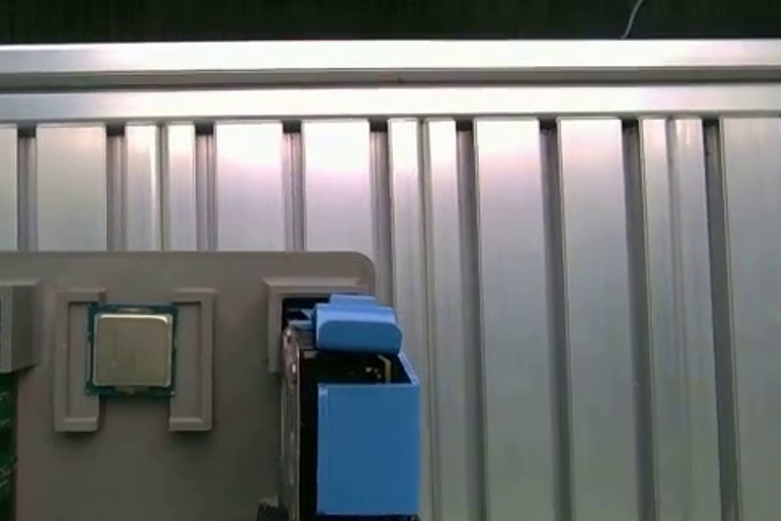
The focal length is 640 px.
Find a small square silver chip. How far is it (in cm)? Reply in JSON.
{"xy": [133, 342], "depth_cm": 26.3}
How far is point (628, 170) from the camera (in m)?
0.302
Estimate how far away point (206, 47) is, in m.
0.289
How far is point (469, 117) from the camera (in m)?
0.296
